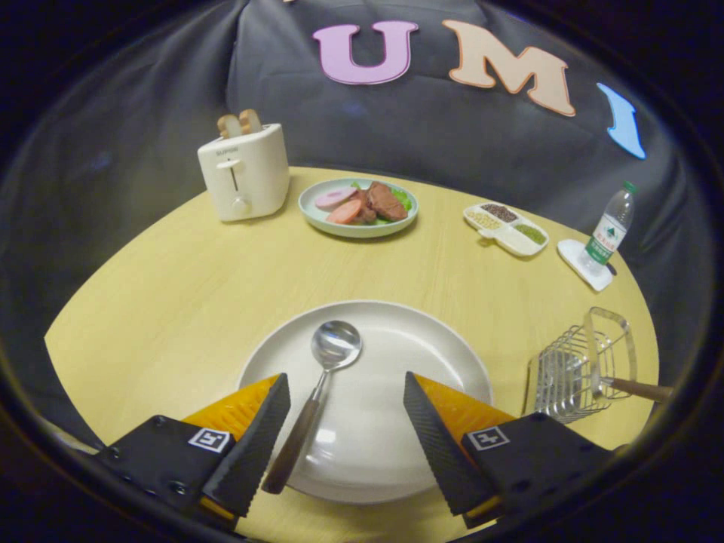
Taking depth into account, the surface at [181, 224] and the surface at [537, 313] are 68.2 cm apart.
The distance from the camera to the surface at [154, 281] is 29.2 cm.
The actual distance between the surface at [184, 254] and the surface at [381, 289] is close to 33.9 cm.
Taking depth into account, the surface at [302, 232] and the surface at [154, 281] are 27.0 cm apart.
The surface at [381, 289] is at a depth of 30.3 cm.
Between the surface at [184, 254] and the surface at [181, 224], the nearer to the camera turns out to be the surface at [184, 254].
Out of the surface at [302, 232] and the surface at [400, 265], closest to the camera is the surface at [400, 265].
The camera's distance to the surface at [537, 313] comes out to 27.5 cm.
